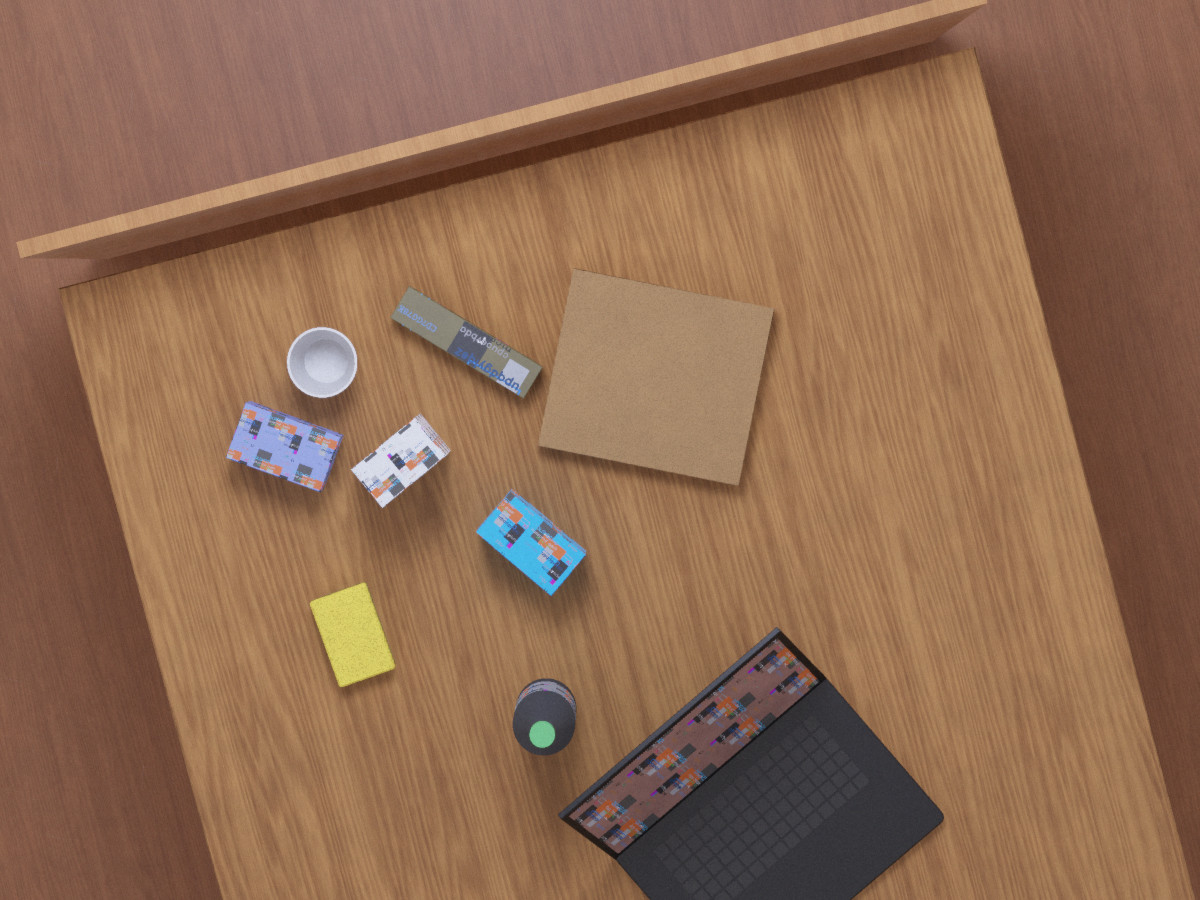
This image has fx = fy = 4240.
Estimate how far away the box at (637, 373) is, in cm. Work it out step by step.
Actual size ≈ 25.4 cm
Edge pixels: (556, 357), (756, 397)
Size in pixels = √((756 - 556)² + (397 - 357)²) = 204 px
Distance from the camera = focal length × actual size / size in pixels = 4240 × 25.4 / 204 = 527.9 cm
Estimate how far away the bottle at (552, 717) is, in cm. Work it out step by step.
Actual size ≈ 7.5 cm
Edge pixels: (513, 717), (575, 717)
Size in pixels = 575 - 513 = 62 px
Distance from the camera = focal length × actual size / size in pixels = 4240 × 7.5 / 62 = 512.9 cm
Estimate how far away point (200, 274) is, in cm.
529.8
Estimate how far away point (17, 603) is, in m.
6.014
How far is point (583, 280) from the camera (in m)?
5.266
